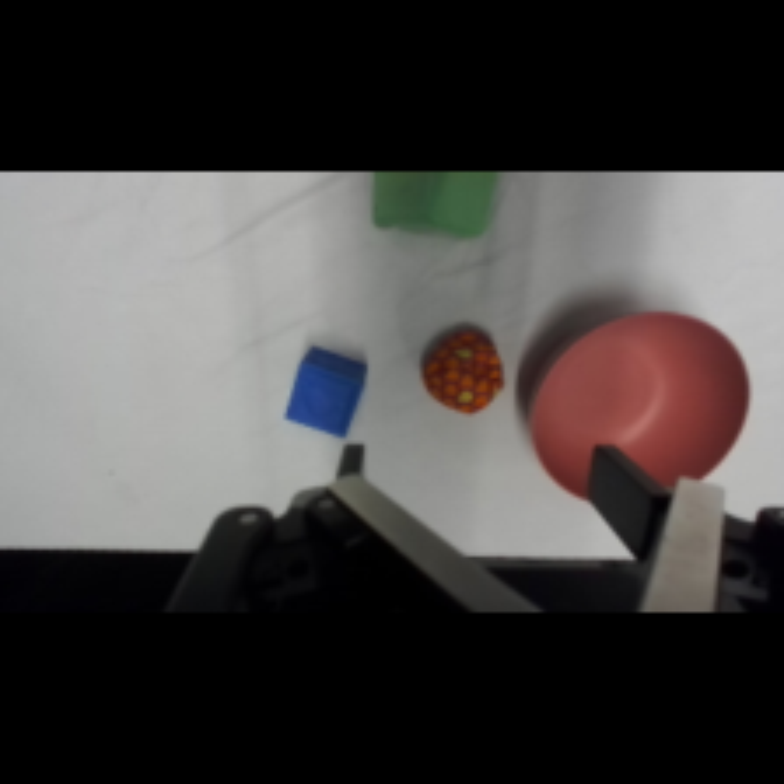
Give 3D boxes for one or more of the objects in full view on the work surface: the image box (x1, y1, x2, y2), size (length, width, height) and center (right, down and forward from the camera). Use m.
orange patterned ball: [424, 329, 504, 413], [0.064, 0.061, 0.055], [0.063, -0.022, 0.378] m
blue block: [287, 350, 368, 438], [0.060, 0.057, 0.052], [-0.056, -0.004, 0.388] m

